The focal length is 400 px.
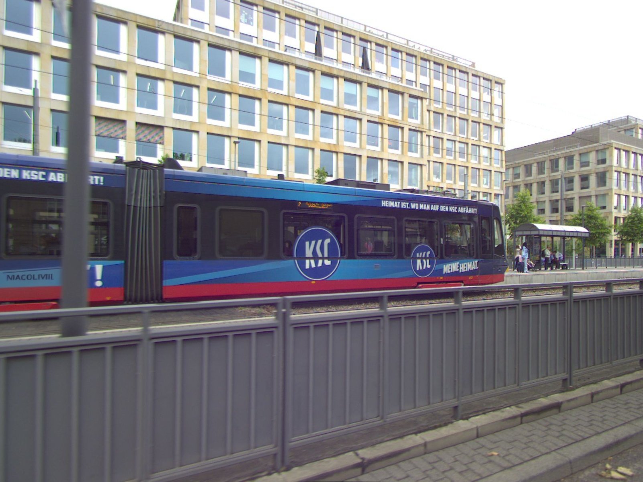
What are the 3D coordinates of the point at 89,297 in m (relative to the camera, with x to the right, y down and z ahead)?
(-4.91, 1.15, 8.69)

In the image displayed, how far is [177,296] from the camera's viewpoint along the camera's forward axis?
9.53m

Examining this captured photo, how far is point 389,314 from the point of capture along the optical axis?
670cm

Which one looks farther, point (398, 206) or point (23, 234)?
point (398, 206)

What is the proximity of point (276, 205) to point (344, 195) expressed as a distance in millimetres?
2085

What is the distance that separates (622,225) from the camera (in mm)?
54589

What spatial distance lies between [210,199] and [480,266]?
9.71m

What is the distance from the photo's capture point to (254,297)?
12.3 meters

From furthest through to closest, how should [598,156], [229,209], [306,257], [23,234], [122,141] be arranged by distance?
[598,156], [122,141], [306,257], [229,209], [23,234]

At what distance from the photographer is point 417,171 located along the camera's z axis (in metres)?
45.3

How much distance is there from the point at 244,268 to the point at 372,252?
19.0 feet

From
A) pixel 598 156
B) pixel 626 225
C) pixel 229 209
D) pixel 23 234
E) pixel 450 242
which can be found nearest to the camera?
pixel 23 234

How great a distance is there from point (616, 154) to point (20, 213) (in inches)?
3194

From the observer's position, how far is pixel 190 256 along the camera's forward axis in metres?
9.56

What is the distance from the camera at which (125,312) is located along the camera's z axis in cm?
927

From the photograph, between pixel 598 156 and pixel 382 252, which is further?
pixel 598 156

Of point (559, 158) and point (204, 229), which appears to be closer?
point (204, 229)

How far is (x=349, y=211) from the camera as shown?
11711mm

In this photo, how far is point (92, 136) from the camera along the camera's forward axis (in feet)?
102

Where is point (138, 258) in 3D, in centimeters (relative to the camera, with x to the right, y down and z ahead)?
(-410, 38, 916)

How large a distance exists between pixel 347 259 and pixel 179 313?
4778mm

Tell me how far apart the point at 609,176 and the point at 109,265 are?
76.9 meters

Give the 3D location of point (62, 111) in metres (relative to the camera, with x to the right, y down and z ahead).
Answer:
(-1.22, -0.59, 1.95)
